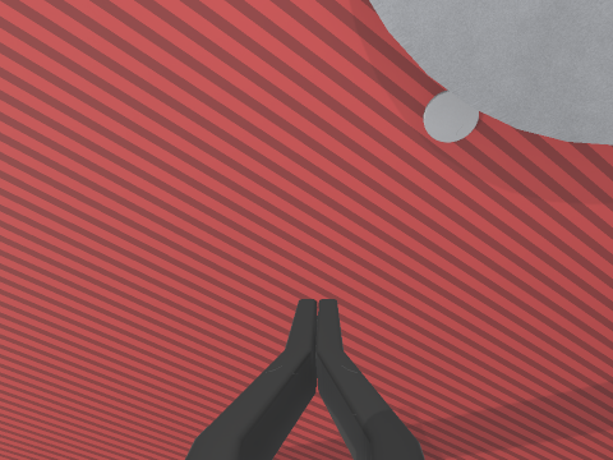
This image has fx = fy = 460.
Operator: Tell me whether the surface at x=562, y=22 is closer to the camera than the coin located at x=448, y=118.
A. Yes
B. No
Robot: A
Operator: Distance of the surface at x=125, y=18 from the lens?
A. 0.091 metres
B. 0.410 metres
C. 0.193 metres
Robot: C
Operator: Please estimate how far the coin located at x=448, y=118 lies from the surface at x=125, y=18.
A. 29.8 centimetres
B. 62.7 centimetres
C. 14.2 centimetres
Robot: C
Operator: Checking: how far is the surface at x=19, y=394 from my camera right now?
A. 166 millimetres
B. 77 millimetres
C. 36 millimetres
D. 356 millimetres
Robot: D
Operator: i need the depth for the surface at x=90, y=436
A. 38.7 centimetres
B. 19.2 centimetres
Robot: A
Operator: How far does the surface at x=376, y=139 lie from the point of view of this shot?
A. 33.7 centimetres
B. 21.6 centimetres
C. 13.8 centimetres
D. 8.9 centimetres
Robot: B
